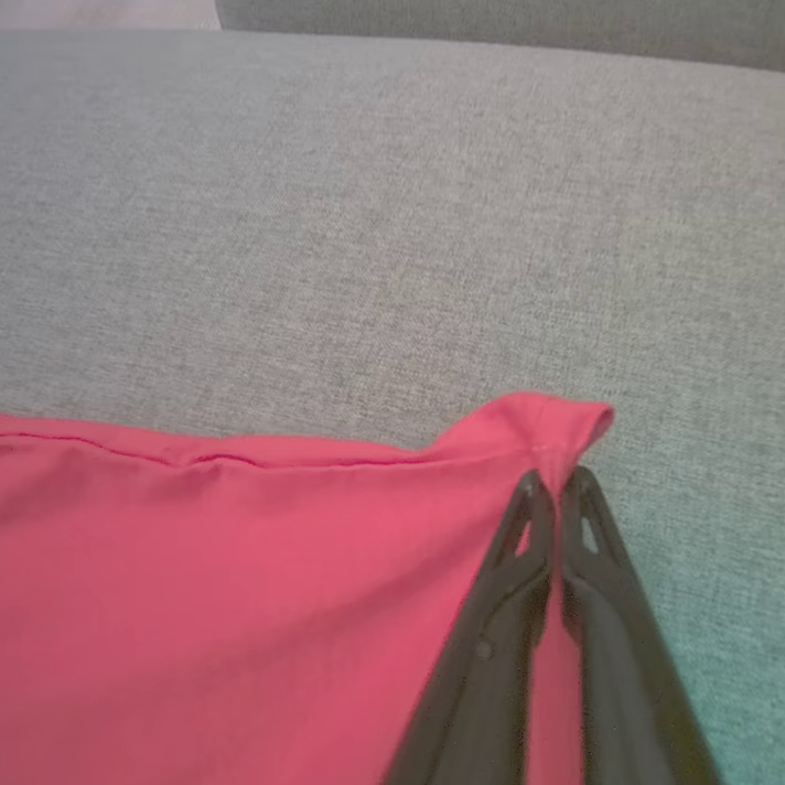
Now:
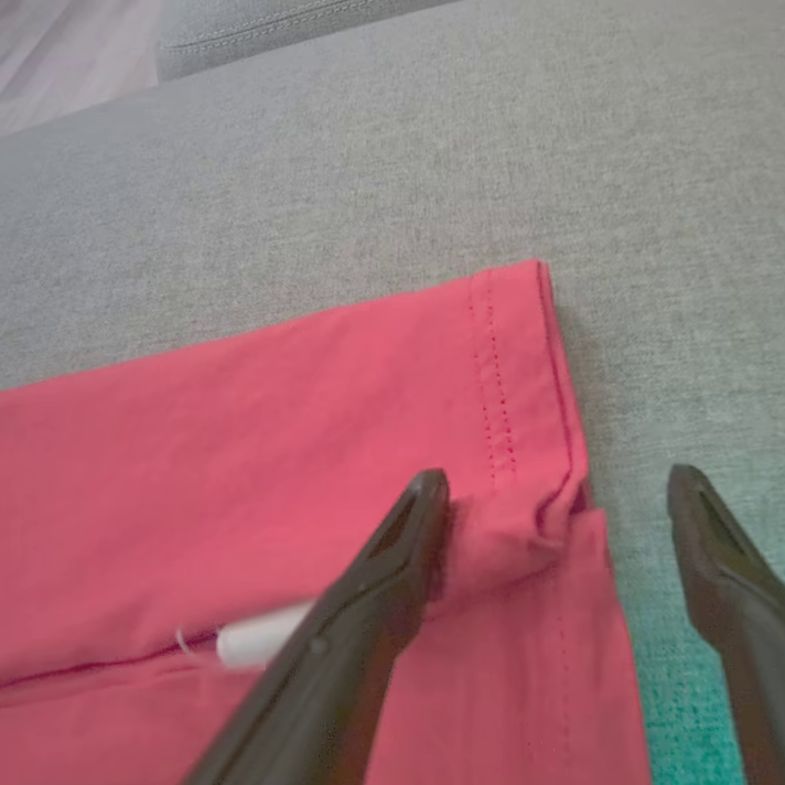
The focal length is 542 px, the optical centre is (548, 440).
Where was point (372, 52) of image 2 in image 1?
[463, 205]
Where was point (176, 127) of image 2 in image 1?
[163, 252]
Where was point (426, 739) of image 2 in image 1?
out of view
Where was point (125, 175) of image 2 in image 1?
[79, 335]
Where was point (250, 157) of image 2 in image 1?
[244, 407]
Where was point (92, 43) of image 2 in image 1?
out of view
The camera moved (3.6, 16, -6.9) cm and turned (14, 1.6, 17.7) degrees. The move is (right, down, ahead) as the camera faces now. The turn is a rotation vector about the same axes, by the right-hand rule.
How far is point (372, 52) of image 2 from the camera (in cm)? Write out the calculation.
In image 1: (463, 205)
Lens distortion: small
With the camera's turn undone = (463, 205) rotated by (-14, -1.6, -17.7) degrees = (409, 383)
Parallax in y = 383 − 52 = 331 px
Pixels from centre = 383 − 440 = -57 px
Depth = (focal length × move down − pixels from centre × move ahead) ÷ parallax = (542 × 16 − (-57) × (-6.9)) ÷ 331 = (8672 − 393.3) ÷ 331 = 8278.7 ÷ 331 = 25.0 cm
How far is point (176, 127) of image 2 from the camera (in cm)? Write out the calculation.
In image 1: (163, 252)
Lens distortion: too large to triangulate
Depth by eye ≈ 23.3 cm
